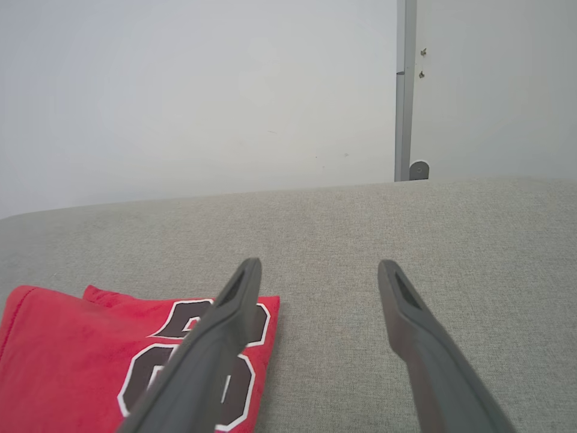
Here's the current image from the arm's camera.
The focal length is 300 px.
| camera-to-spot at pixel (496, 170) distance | 648 millimeters |
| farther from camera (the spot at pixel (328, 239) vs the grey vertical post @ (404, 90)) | The grey vertical post @ (404, 90) |
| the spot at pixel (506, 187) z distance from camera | 358 millimeters |
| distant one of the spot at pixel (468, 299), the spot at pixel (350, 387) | The spot at pixel (468, 299) |
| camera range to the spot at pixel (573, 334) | 193 millimeters |
